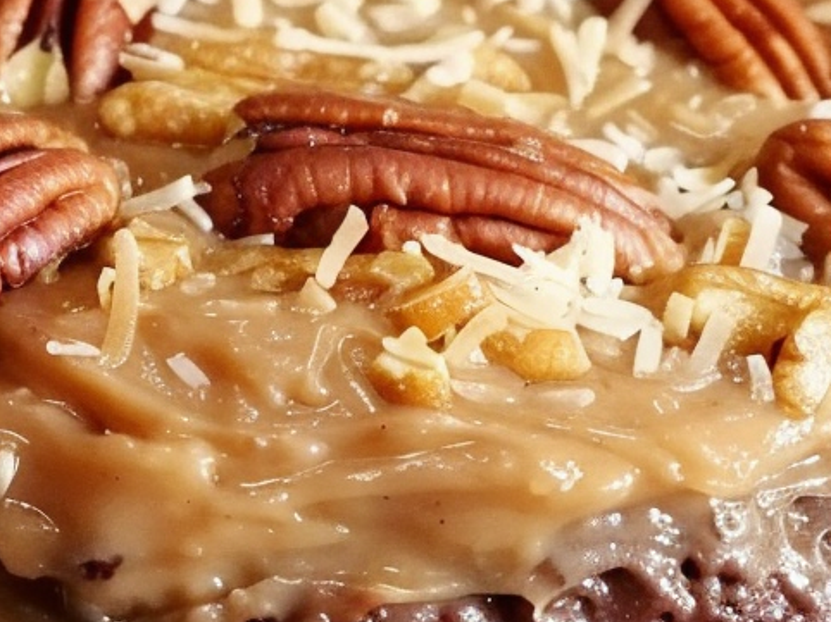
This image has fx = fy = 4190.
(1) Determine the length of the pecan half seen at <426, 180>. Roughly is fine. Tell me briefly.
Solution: Roughly 0.04 m at its longest.
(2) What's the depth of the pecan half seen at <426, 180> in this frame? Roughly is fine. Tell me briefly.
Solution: 0.33 m from the camera.
